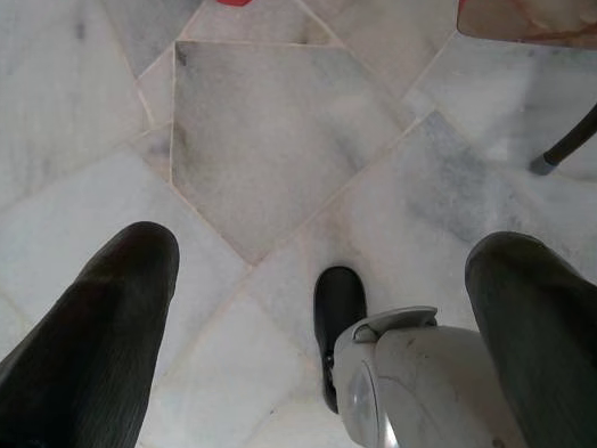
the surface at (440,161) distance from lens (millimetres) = 638
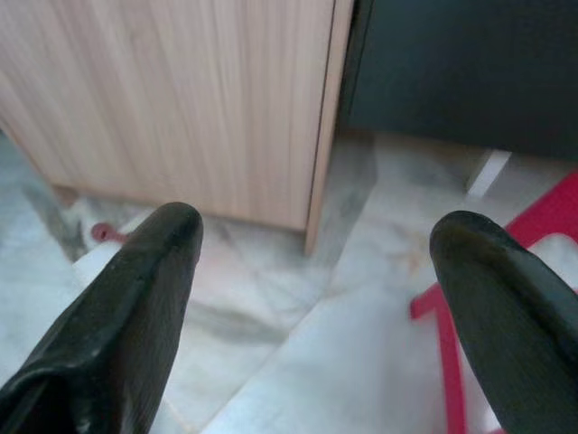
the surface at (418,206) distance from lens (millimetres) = 886
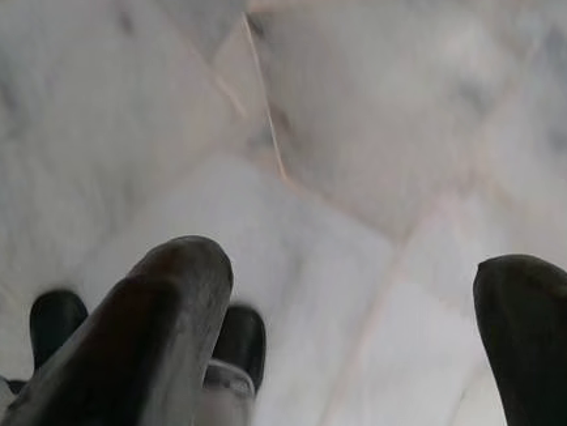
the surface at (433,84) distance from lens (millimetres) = 652
